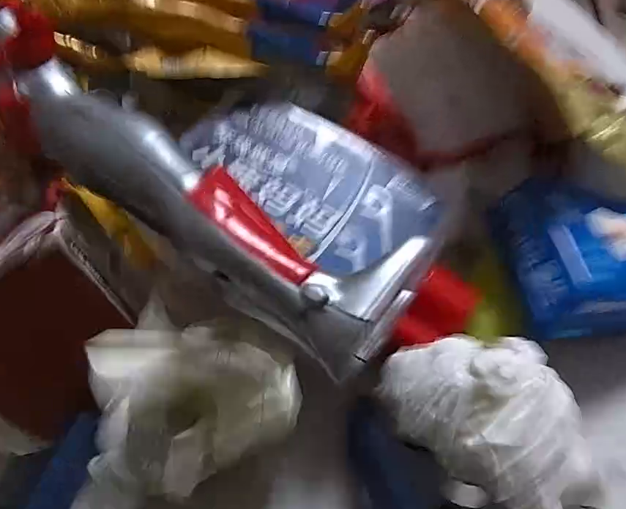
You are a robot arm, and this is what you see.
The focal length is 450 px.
Which is nearer to us in this shot, the spot at (248,171) or the crumpled white wrapper at (195,413)? Answer in a sentence.
It looks like the crumpled white wrapper at (195,413) is nearer.

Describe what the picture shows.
A blurry close-up shows a silver-grey and red tool-like object lying among a clutter of packaging, crumpled white material and a grey-blue label with white writing.

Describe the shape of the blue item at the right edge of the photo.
It looks like a rectangular box or packet.

Find the depth of the spot at (241,215). Tell me briefly.
Around 9.1 cm.

Give me the depth of the spot at (435,450). Tell me briefly.
Around 9.4 cm.

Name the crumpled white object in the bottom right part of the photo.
A crumpled white tissue or plastic bag

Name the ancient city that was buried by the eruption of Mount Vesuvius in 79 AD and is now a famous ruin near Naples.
Pompeii

